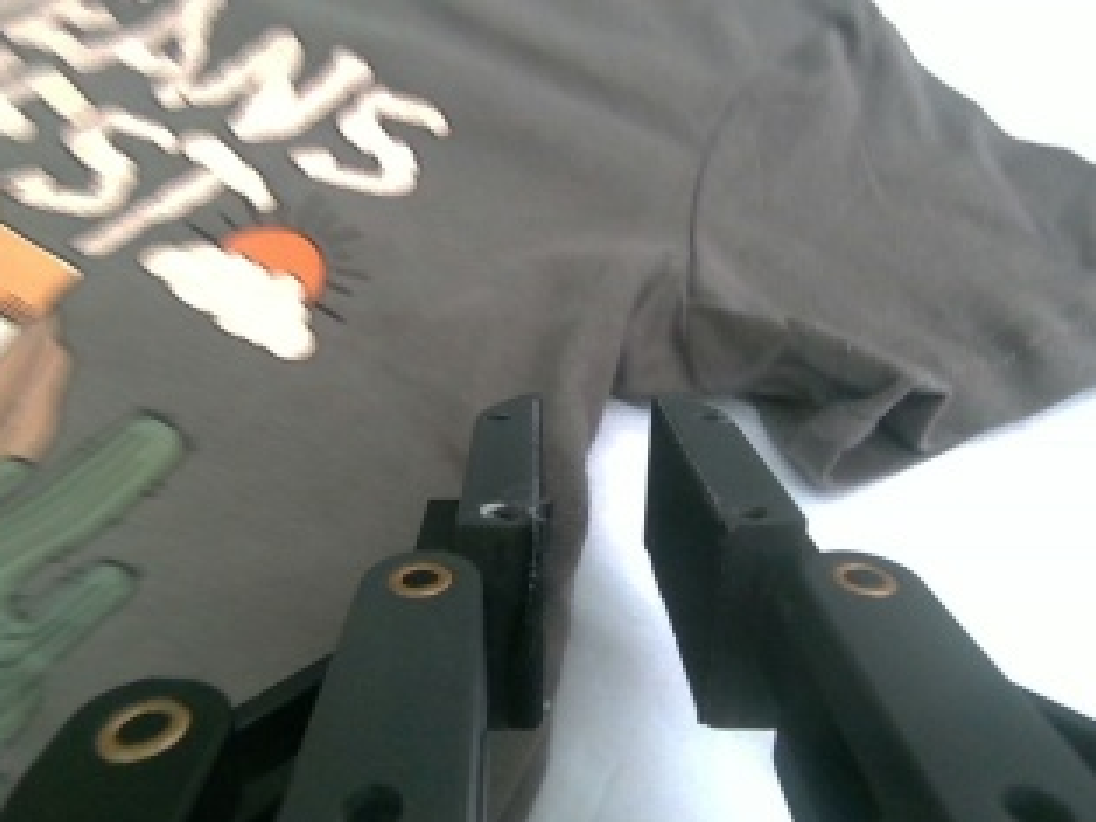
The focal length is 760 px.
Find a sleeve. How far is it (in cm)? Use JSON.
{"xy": [940, 278], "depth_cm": 16.1}
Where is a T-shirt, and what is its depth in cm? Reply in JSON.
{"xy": [204, 236], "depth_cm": 15.9}
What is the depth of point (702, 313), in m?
0.143
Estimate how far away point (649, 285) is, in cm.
15.0
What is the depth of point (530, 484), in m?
0.084
